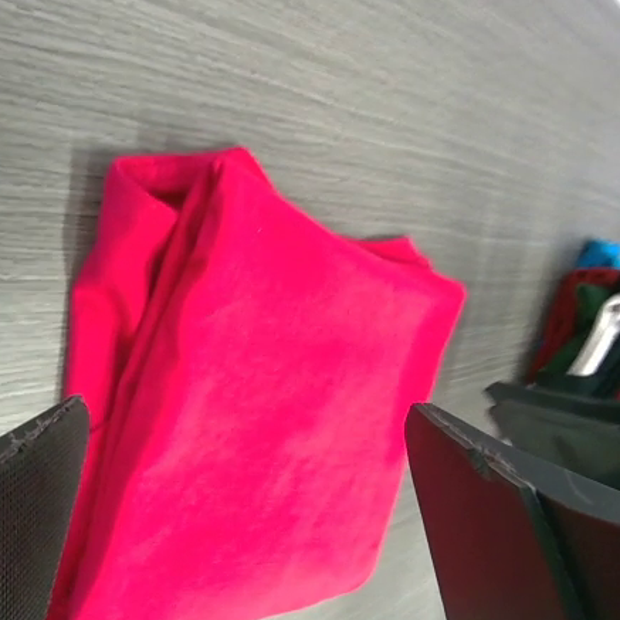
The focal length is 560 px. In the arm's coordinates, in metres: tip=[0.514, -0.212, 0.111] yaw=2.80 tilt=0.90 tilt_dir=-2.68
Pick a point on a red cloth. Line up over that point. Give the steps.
Red cloth: pixel (254, 348)
Going straight down, the gripper lands at: (111, 346)
Offset right in the picture ≈ 0.057 m
Offset up in the picture ≈ -0.008 m
Picture right, in the arm's axes = (cos(yaw), sin(yaw)) = (cos(2.80), sin(2.80)) = (-0.942, 0.335)
Picture up, in the arm's axes = (-sin(yaw), cos(yaw)) = (-0.335, -0.942)
Move = offset right * picture right + offset up * picture up = 0.057 * (-0.942, 0.335) + (-0.008) * (-0.335, -0.942) = (-0.051, 0.027) m
Target = tip + move = (0.514, -0.212) + (-0.051, 0.027) = (0.463, -0.185) m
Length of the move = sqrt((-0.051)^2 + 0.027^2) = 0.058 m
Lined up before moving (within 0.02 m)? 0.058 >= 0.02, so no
